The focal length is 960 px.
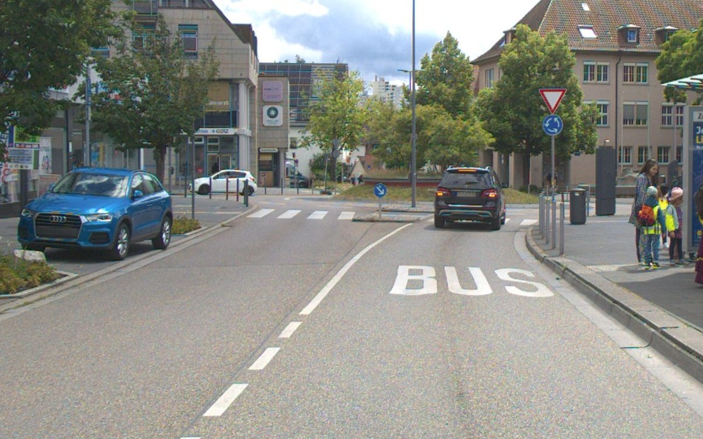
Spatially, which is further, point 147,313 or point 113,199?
point 113,199

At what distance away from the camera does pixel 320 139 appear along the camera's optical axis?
75995 millimetres

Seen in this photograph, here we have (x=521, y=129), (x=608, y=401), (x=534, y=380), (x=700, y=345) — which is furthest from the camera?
(x=521, y=129)

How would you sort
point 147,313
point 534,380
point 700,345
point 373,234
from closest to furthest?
point 534,380
point 700,345
point 147,313
point 373,234

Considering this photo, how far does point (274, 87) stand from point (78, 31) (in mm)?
64271

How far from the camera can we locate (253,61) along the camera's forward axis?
68786mm

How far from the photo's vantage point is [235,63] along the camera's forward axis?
64.4m

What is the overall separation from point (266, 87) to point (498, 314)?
221 ft

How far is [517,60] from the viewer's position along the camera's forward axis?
70697 mm

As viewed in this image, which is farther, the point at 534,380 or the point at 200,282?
the point at 200,282

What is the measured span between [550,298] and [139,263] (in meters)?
8.59

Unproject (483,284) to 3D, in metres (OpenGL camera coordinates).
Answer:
(1.93, -0.91, -14.00)

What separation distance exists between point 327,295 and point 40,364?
471 centimetres

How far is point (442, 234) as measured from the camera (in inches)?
979

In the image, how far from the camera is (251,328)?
989 centimetres

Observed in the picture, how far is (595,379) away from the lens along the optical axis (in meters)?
7.37

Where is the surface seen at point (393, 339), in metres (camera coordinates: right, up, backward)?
(0.41, -1.10, -9.23)

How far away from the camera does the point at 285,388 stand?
709cm

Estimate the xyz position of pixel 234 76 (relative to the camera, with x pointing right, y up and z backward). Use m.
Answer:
(-7.75, 9.15, -64.48)

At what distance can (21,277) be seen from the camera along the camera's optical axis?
45.9ft

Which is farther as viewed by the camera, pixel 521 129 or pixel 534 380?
pixel 521 129

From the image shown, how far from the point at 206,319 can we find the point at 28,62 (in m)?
4.83

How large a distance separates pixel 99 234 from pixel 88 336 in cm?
800
